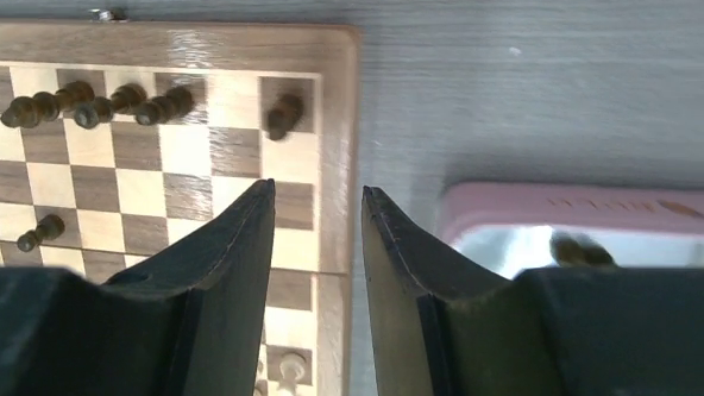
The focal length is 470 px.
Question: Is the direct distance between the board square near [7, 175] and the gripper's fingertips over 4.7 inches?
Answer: yep

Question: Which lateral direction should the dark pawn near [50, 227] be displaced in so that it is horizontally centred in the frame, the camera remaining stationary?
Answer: right

